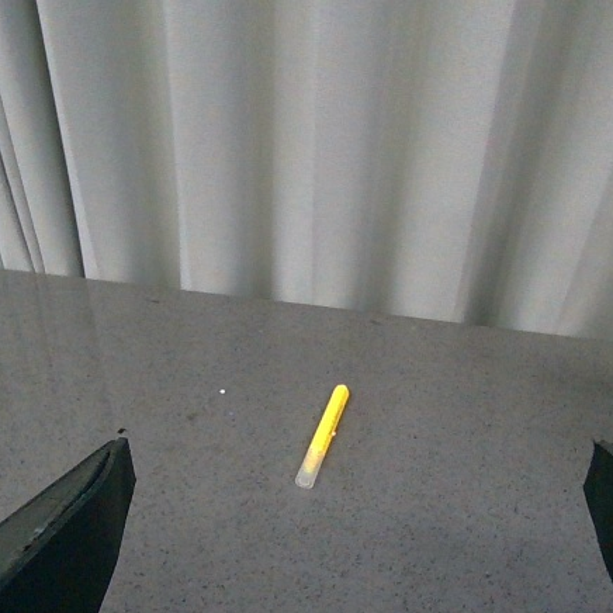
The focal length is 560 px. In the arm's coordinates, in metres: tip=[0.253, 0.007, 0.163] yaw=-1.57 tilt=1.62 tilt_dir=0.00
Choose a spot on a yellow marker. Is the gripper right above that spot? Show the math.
Yellow marker: pixel (326, 428)
Spot straight below the gripper: below the picture
Offset right in the picture ≈ 0.020 m
Offset up in the picture ≈ 0.330 m
Picture right, in the arm's axes = (cos(yaw), sin(yaw)) = (cos(-1.57), sin(-1.57)) = (0.001, -1.000)
Picture up, in the arm's axes = (-sin(yaw), cos(yaw)) = (1.000, 0.001)
Move = offset right × picture right + offset up × picture up = 0.020 × (0.001, -1.000) + 0.330 × (1.000, 0.001) = (0.330, -0.020) m
Goal = tip + move = (0.253, 0.007) + (0.330, -0.020) = (0.583, -0.013) m
Distance to move = √(0.330² + (-0.020)²) = 0.331 m
Lined up (within 0.02 m)? 0.331 ≥ 0.02, so no
